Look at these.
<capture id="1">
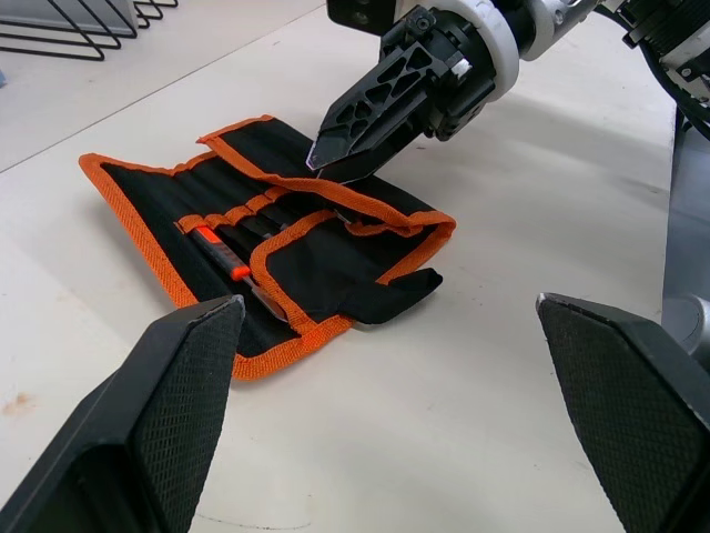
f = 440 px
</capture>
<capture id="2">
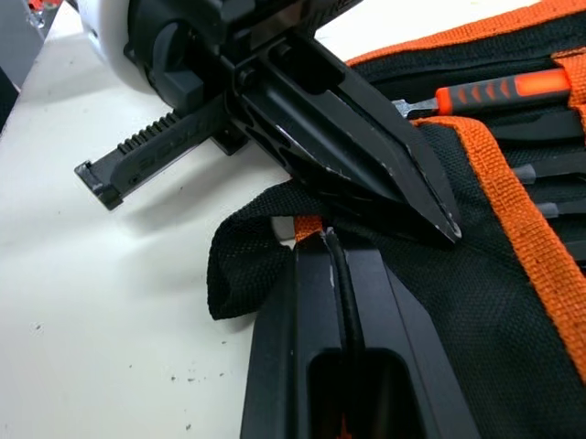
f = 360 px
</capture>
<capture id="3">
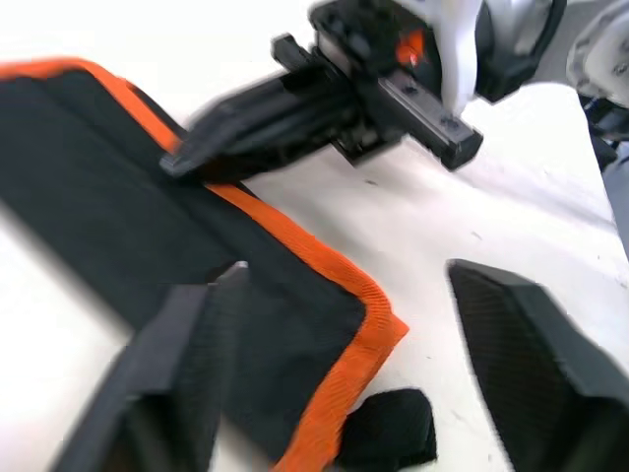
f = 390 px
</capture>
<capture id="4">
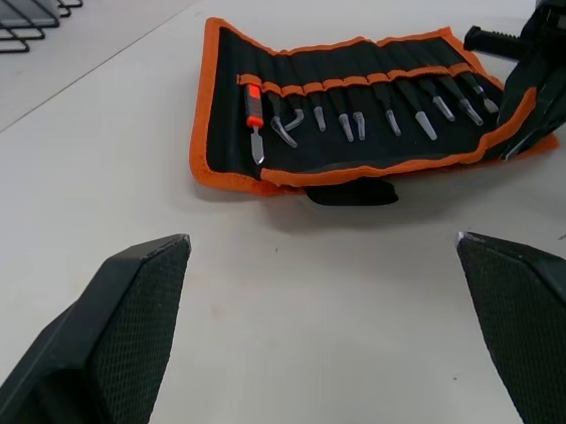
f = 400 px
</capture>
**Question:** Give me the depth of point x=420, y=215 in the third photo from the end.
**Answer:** About 0.089 m

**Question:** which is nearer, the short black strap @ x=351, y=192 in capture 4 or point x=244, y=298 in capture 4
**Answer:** Point x=244, y=298 in capture 4

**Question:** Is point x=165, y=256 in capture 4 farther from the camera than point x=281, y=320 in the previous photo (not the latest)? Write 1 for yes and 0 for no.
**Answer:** 0

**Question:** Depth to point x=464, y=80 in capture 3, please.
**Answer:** About 0.153 m

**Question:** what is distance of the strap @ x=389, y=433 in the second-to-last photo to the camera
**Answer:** About 0.120 m

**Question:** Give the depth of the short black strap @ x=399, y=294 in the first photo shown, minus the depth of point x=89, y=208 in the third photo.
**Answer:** 0.081 m

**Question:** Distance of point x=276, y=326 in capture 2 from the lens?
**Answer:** About 0.063 m

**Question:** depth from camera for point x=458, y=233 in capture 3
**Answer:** About 0.203 m

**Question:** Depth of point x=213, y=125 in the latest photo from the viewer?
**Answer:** About 0.227 m

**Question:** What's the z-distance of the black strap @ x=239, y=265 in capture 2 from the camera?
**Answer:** About 0.096 m

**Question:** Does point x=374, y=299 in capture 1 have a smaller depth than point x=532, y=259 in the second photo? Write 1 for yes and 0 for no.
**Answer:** 0

